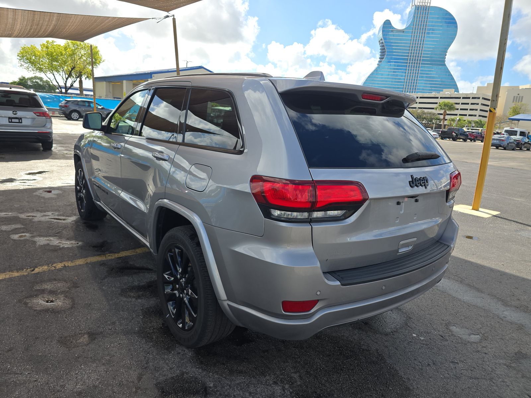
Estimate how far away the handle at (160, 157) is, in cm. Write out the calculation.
Endpoints: (151, 154), (169, 157)
Real size: about 11.5 cm
Size in pixels = sqrt((169 - 151)^2 + (157 - 154)^2) = 18 px
Focal length: about 350 px
Depth = focal length * real size / size in pixels = 350 * 11.5 / 18 = 223.6 cm
